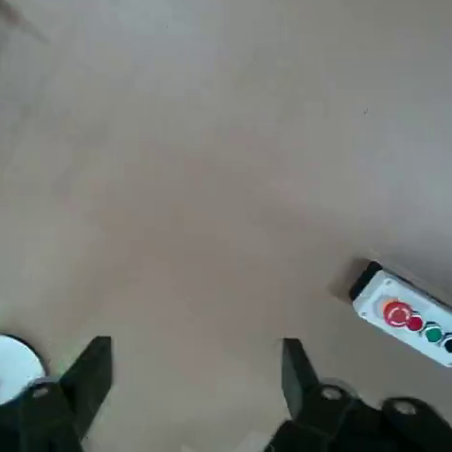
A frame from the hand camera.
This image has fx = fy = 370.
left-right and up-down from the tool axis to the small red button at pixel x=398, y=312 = right: 0.252 m, down: 0.107 m
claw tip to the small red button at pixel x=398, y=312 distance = 0.438 m
